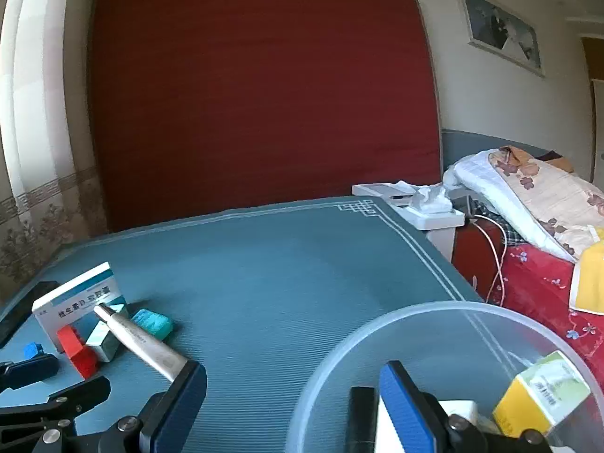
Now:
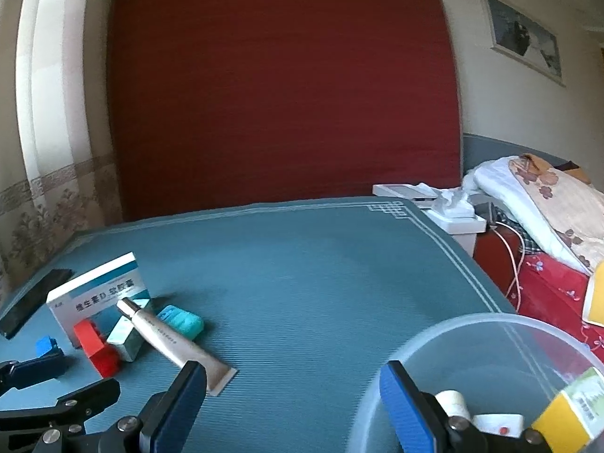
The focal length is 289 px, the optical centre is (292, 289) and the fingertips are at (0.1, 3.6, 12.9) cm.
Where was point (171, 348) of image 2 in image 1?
[143, 347]
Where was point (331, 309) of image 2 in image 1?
[295, 307]
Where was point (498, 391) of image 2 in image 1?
[460, 378]
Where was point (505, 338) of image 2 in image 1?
[468, 325]
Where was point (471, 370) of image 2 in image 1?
[431, 358]
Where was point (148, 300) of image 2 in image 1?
[124, 305]
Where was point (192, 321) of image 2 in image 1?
[162, 323]
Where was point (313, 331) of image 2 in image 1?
[277, 328]
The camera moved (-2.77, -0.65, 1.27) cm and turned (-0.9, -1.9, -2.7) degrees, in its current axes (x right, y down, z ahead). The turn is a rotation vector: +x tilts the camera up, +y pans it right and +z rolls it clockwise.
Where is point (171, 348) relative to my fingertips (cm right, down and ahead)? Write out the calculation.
Match in image 1: (143, 347)
Lens distortion: too large to triangulate
Estimated depth ≈ 22.2 cm
Right of the camera ≈ -10.0 cm
Down from the camera ≈ 4.8 cm
From the fingertips = (right, down, depth) - fingertips = (-10.0, 4.8, 22.2) - (0.1, 3.6, 12.9) = (-10.1, 1.2, 9.3) cm
Between the fingers? no
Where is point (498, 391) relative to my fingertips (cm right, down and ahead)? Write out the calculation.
Match in image 1: (460, 378)
Lens distortion: too large to triangulate
Estimated depth ≈ 17.1 cm
Right of the camera ≈ 15.8 cm
Down from the camera ≈ 7.8 cm
From the fingertips = (right, down, depth) - fingertips = (15.8, 7.8, 17.1) - (0.1, 3.6, 12.9) = (15.7, 4.2, 4.2) cm
Between the fingers? no
